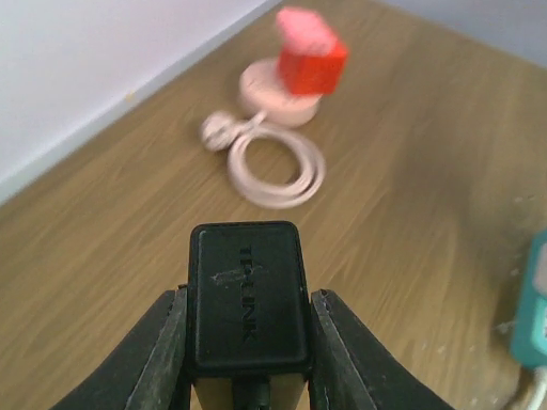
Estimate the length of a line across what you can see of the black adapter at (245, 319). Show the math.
Real size ≈ 2.5 cm
Opposite edges: (187, 319), (309, 319)
Apparent size = 309 − 187 = 122 px
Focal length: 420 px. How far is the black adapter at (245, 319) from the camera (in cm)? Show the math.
Depth = focal length × real size / apparent size = 420 × 2.5 / 122 = 8.6 cm
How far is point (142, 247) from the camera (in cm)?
38.2
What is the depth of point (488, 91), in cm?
62.7
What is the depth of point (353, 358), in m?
0.065
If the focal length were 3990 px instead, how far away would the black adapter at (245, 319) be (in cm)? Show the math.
Depth = focal length × real size / apparent size = 3990 × 2.5 / 122 = 81.8 cm
